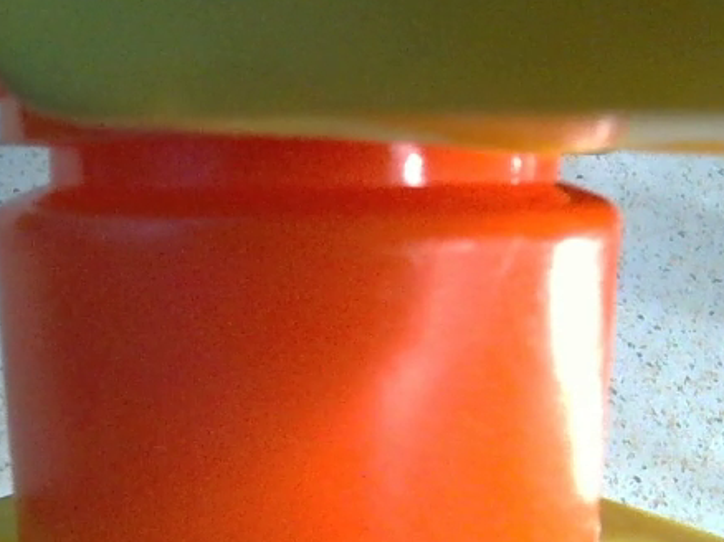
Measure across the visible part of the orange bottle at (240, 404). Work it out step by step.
Real size ≈ 5.1 cm
Endpoints: (7, 388), (601, 429)
Apparent size = √((601 - 7)² + (429 - 388)²) = 595 px
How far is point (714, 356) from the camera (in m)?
0.329
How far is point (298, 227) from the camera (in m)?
0.045
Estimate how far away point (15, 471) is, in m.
0.058
